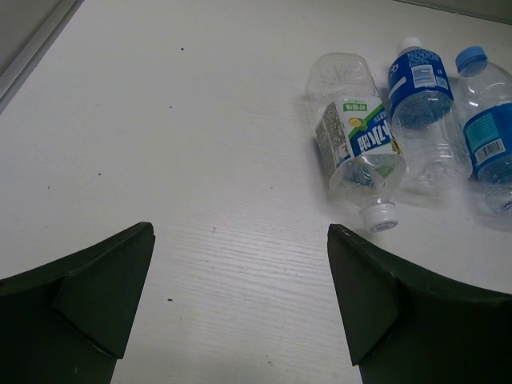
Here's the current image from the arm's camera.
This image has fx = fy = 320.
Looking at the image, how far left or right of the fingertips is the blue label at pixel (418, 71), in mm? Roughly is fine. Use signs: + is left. -191
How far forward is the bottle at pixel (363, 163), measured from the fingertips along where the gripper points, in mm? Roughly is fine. 118
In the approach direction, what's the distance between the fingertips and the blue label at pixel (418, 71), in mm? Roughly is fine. 244
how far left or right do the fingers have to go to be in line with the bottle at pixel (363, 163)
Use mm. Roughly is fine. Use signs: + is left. -106
